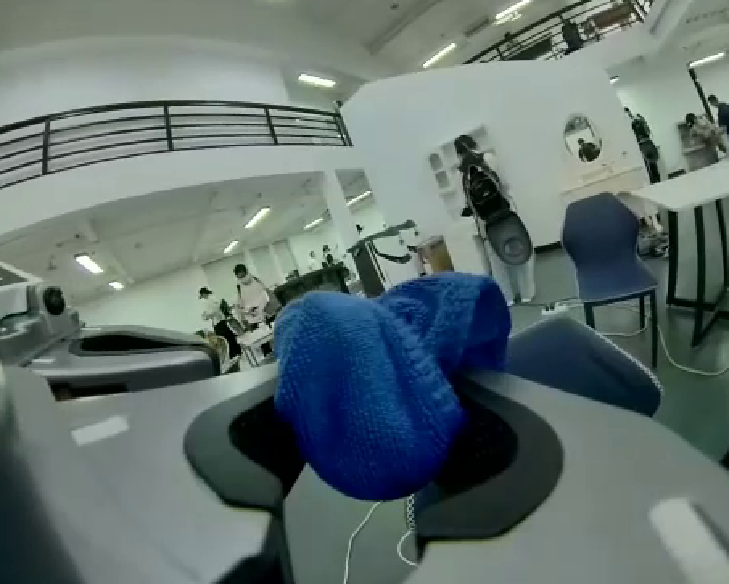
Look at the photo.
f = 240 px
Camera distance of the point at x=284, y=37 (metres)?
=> 2.994 metres.
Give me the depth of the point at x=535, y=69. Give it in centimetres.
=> 175.8 centimetres.
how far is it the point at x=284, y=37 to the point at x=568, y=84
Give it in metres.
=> 4.870 metres.
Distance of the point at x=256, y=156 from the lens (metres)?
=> 2.769 metres.
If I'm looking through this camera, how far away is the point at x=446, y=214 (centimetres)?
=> 315.2 centimetres.
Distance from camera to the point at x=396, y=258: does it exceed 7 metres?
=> No.
